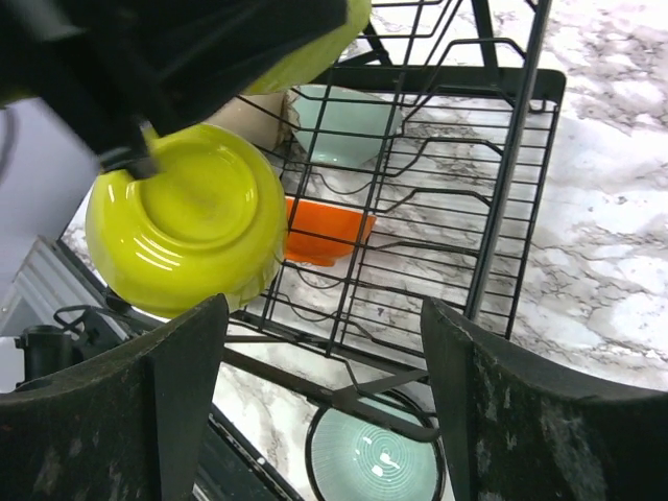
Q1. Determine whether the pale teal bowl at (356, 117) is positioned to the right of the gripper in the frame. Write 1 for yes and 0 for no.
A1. 1

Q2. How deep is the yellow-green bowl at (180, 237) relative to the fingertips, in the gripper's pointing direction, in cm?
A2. 4.8

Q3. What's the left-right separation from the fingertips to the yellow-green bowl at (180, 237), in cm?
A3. left 6.8

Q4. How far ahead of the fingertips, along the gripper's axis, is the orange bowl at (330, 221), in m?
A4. 0.170

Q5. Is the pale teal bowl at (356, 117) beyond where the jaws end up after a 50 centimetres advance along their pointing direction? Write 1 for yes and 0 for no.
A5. 0

